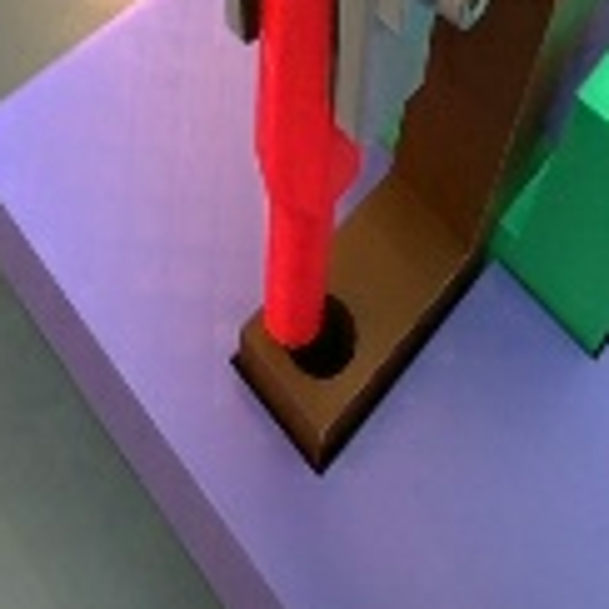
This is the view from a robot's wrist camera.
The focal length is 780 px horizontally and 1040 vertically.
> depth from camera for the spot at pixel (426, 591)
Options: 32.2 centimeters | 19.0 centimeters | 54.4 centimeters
19.0 centimeters
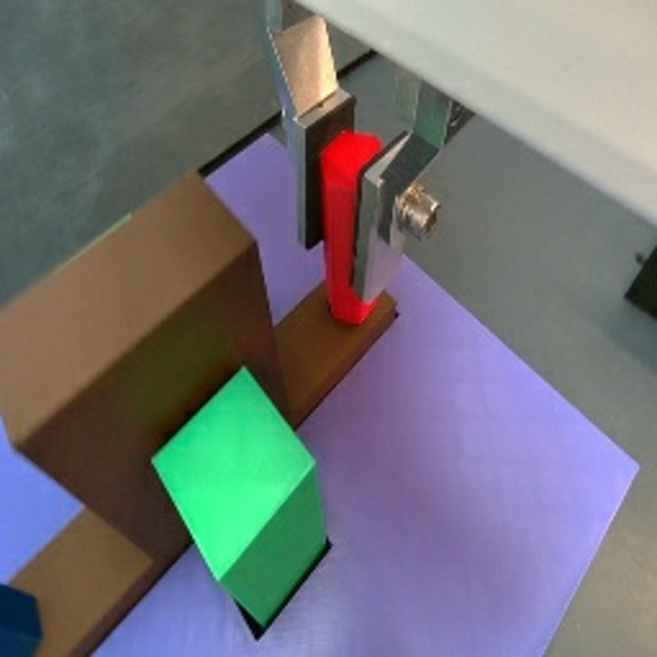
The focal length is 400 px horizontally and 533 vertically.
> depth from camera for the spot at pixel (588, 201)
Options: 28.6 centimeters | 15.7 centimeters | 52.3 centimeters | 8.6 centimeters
28.6 centimeters
